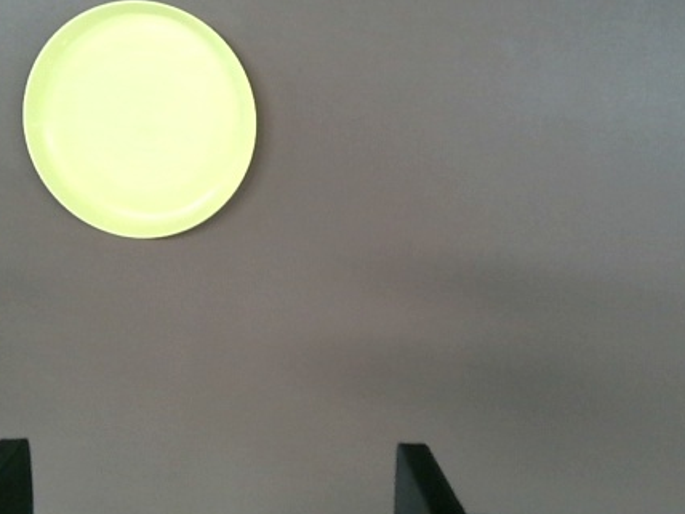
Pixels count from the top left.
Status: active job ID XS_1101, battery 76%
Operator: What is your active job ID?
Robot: XS_1101
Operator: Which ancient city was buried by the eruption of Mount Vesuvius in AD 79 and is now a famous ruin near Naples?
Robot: Pompeii
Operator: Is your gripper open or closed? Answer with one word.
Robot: Open
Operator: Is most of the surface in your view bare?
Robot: Yes, most of the surface is bare.
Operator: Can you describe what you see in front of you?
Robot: I see a round, bright yellow-green plate lying on a plain grey-brown surface, towards the upper left. Two dark gripper fingers are partly visible along the bottom edge, and the rest of the surface looks clear.
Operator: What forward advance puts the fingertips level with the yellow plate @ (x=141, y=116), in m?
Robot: 0.353 m ahead.
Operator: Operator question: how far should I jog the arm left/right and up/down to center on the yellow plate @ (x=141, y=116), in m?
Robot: Roughly 0.083 m left and 0.114 m up.
